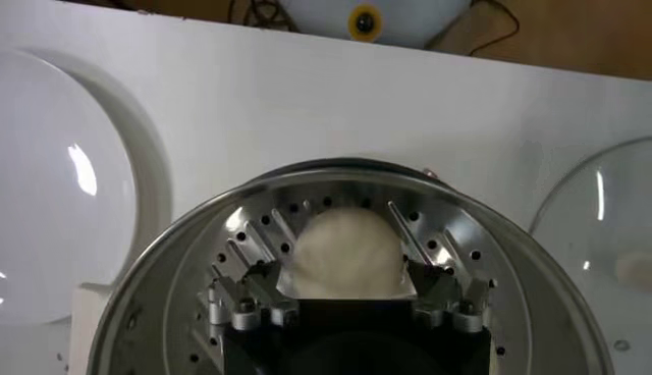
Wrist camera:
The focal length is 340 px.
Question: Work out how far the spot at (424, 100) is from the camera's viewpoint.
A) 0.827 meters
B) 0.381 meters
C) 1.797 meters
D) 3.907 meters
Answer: B

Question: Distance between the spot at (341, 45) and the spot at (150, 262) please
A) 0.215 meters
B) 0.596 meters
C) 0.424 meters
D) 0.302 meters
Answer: D

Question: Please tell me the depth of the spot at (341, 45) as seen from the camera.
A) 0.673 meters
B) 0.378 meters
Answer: B

